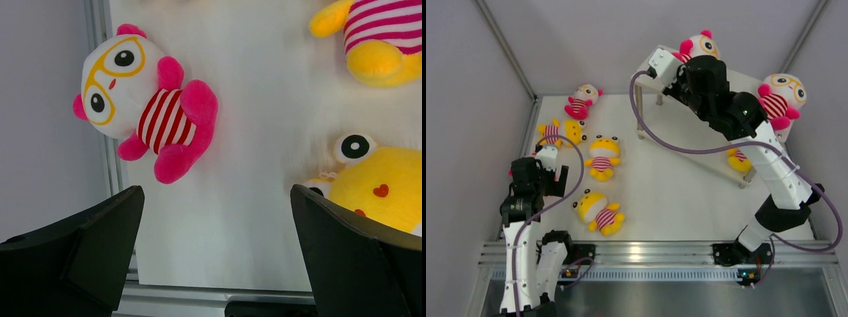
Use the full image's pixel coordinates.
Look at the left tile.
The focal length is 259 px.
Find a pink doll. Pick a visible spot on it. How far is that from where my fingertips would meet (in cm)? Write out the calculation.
Where the fingertips would meet: pixel (216, 192), depth ≈ 14.9 cm
Pink doll: pixel (151, 112), depth ≈ 27.9 cm
Forward = object depth − fingertip depth = 27.9 − 14.9 = 13.0 cm
Right of the fingertips ≈ -6.9 cm
Down from the fingertips ≈ -6.9 cm
Straight-line distance = √(forward² + right² + down²) = √(13.0² + (-6.9)² + (-6.9)²) = 16.3 cm
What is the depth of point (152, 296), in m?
0.37
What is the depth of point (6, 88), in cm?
29.8
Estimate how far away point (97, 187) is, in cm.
41.2
